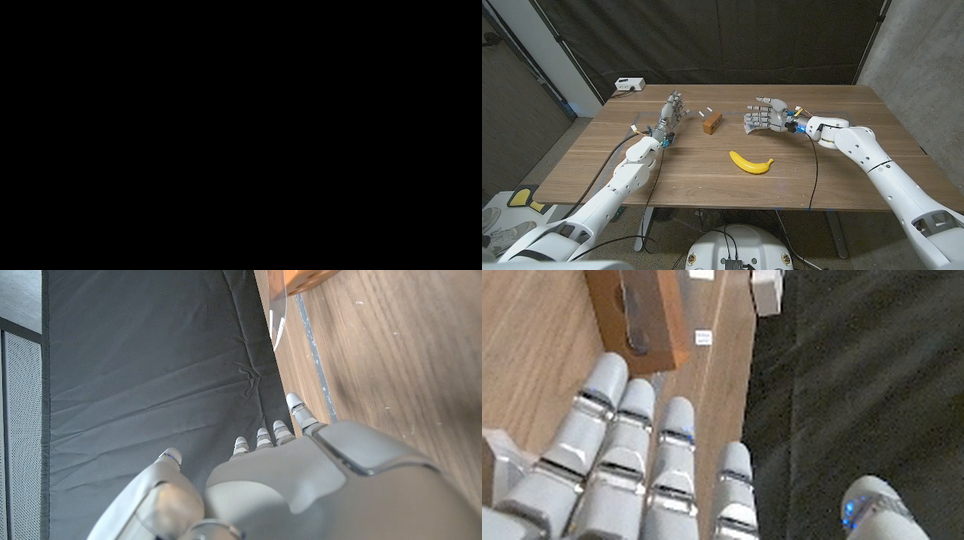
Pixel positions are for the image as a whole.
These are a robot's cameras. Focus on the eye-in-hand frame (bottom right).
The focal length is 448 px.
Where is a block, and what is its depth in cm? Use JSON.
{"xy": [631, 287], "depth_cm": 30.9}
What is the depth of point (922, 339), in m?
0.723
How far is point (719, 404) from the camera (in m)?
0.616
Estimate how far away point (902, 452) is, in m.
0.636
